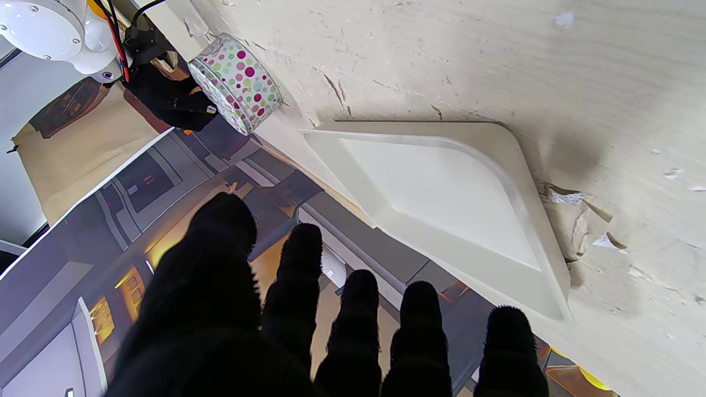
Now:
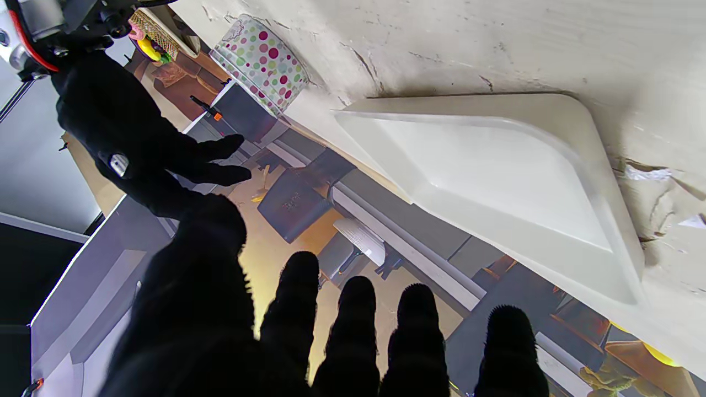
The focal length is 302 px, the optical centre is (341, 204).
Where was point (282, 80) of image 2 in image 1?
[256, 98]
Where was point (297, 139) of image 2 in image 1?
[267, 159]
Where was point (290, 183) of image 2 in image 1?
[256, 201]
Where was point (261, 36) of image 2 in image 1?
[239, 55]
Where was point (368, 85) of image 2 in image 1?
[337, 108]
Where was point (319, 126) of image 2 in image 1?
[290, 147]
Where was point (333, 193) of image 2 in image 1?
[299, 214]
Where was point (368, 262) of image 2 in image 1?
[329, 283]
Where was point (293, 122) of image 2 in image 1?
[264, 141]
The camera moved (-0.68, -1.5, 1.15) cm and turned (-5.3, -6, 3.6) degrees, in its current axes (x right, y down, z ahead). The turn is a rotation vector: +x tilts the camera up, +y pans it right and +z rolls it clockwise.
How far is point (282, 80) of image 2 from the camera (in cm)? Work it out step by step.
Match in image 1: (256, 98)
Lens distortion: small
With the camera's turn undone = (256, 98) rotated by (5.3, 6, -3.6) degrees = (279, 73)
Shift in y = 73 - 80 = -7 px, too small to triangulate
Depth by eye ≈ 43.7 cm
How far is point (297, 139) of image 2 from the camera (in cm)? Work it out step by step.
Match in image 1: (267, 159)
Lens distortion: small
With the camera's turn undone = (267, 159) rotated by (5.3, 6, -3.6) degrees = (295, 135)
Shift in y = 135 - 139 = -4 px, too small to triangulate
Depth by eye ≈ 85.9 cm
